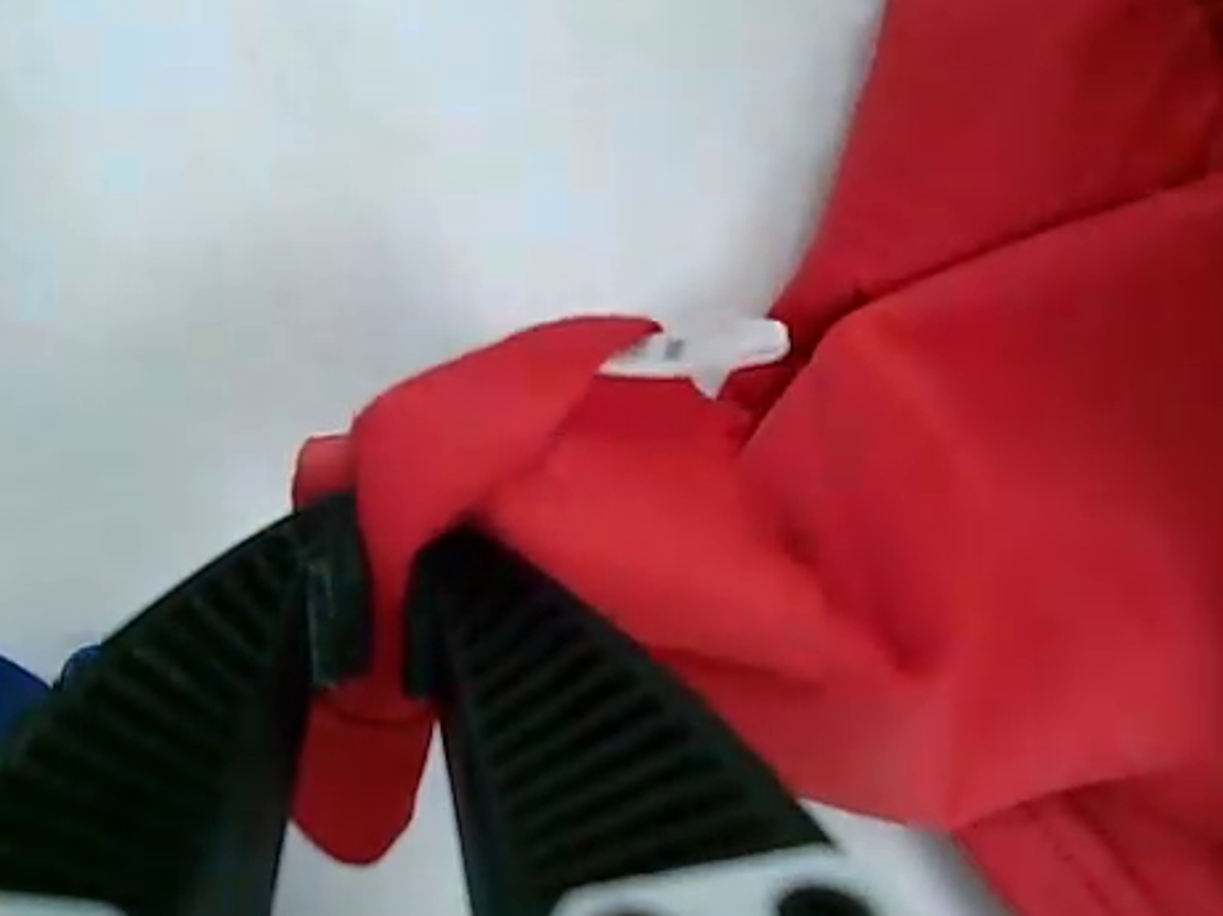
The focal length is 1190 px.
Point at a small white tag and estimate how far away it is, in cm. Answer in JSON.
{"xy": [701, 357], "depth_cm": 19.0}
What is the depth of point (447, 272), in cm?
21.4
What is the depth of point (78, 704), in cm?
9.8
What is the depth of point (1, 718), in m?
0.230
